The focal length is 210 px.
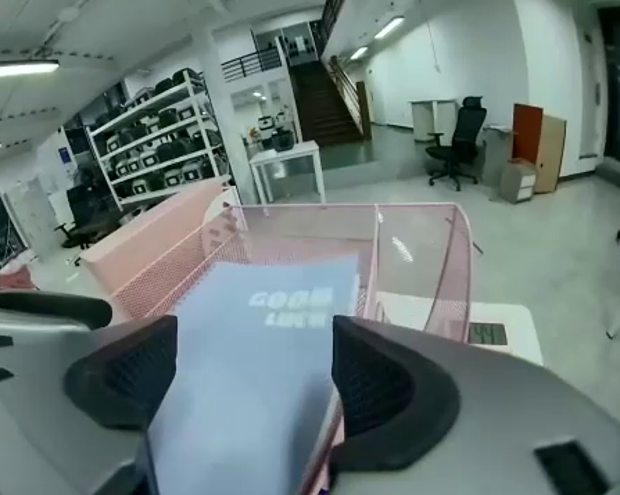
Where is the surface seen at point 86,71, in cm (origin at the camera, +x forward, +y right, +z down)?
(113.0, -284.4, -231.4)

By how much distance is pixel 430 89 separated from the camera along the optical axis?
3.071m

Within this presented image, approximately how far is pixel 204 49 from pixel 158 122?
47.31 inches

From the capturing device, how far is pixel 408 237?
253 mm

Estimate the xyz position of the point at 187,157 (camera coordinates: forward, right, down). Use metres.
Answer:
(2.225, -1.548, -1.159)

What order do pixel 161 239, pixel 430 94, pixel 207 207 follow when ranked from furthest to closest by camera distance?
pixel 430 94 → pixel 207 207 → pixel 161 239

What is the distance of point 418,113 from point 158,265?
14.415 feet

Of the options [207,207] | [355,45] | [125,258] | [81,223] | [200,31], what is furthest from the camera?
[355,45]

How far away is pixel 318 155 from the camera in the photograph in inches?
84.55

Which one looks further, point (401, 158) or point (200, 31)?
point (401, 158)

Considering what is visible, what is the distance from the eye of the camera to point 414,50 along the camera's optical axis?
2904 millimetres

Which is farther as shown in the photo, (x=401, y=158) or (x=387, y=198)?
(x=401, y=158)

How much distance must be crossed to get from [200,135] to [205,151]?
11.24 inches

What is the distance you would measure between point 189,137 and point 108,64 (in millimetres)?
1890

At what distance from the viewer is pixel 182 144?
218.6 centimetres

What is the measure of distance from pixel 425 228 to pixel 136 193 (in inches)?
146.47

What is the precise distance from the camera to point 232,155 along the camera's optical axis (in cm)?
260.3

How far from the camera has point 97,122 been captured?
5.797ft

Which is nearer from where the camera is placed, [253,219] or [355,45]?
[253,219]

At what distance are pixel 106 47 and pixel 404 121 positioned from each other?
567.9cm

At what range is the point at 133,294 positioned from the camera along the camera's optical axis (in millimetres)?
178

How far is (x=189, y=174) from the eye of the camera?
2.479 m

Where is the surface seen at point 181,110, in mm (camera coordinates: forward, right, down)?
(1978, -1591, -1764)
